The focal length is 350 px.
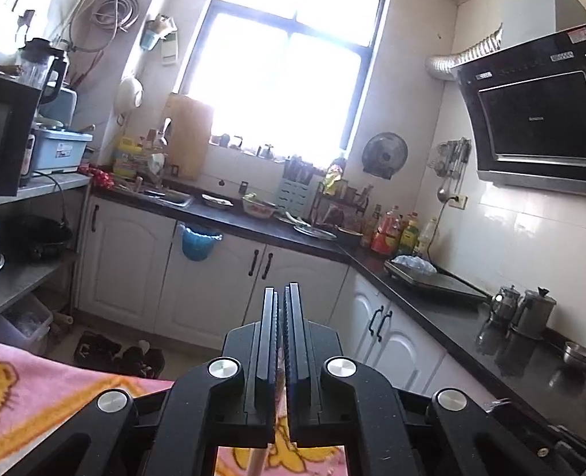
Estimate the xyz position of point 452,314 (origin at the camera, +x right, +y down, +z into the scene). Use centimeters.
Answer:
(54.5, 26.4, 109.9)

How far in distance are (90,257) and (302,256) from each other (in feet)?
3.235

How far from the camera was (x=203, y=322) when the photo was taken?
5.271 feet

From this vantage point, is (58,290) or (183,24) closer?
(58,290)

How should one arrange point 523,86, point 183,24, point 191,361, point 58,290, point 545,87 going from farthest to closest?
point 183,24, point 191,361, point 58,290, point 523,86, point 545,87

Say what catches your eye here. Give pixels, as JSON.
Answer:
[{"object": "dark countertop", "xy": [447, 310]}]

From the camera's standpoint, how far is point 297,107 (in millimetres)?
2119

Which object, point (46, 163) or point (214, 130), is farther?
point (214, 130)

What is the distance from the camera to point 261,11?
6.443 feet

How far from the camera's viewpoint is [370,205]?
2.125 meters

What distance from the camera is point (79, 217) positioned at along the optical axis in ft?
4.437

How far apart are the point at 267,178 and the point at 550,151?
5.007 feet

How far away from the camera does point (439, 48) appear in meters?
2.090

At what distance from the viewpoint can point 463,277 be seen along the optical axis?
1.633 m

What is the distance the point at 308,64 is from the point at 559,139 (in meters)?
1.600

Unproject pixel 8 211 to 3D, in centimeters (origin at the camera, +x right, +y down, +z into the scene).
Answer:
(-125.6, -9.8, 118.8)

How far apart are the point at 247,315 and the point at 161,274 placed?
1.443ft

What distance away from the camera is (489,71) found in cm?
120.7
